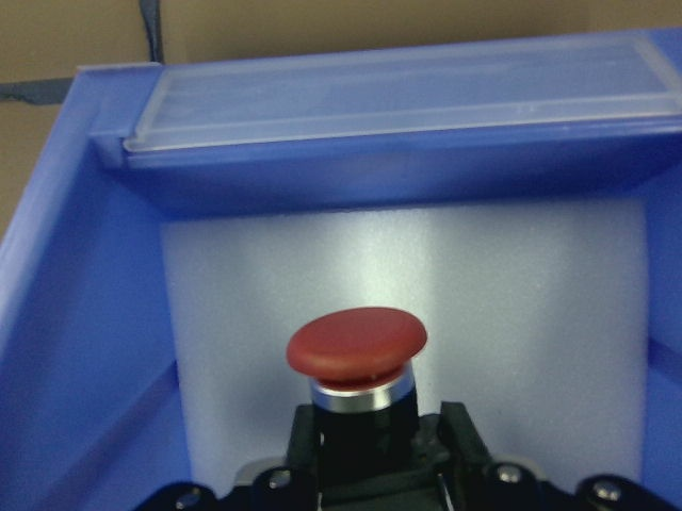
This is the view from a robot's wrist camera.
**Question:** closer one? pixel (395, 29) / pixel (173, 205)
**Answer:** Pixel (173, 205).

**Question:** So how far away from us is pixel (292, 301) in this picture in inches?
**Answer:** 7.2 in.

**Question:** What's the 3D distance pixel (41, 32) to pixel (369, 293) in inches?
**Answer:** 6.6 in.

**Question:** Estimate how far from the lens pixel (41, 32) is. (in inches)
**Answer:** 7.8 in.

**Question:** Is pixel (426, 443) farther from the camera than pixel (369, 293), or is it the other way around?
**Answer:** Pixel (369, 293).

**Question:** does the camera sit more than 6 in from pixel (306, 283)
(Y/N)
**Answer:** Y.

